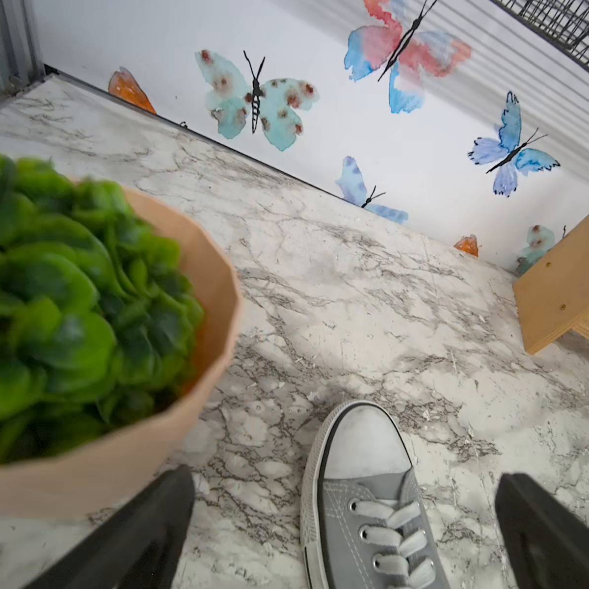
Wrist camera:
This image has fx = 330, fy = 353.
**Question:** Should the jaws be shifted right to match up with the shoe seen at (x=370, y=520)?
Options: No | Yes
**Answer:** Yes

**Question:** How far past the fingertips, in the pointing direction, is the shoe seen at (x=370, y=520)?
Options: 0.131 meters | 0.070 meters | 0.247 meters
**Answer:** 0.070 meters

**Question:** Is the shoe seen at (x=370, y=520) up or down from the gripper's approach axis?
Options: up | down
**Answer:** down

